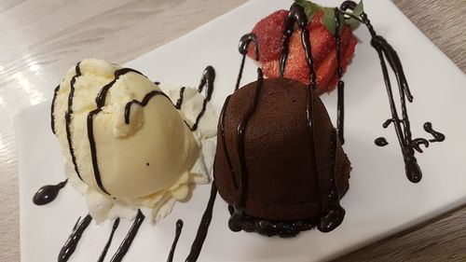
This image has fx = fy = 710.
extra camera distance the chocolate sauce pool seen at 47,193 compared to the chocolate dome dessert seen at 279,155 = 2.3 inches
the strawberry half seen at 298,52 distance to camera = 14.3 inches
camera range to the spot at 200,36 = 15.6 inches
